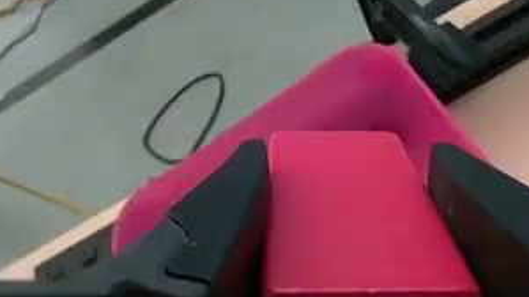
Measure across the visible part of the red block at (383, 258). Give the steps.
True size ≈ 2.7 cm
Edge pixels: (266, 258), (460, 258)
Apparent size = 460 - 266 = 194 px
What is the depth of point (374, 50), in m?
0.21
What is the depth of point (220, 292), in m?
0.06
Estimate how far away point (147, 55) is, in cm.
168.2
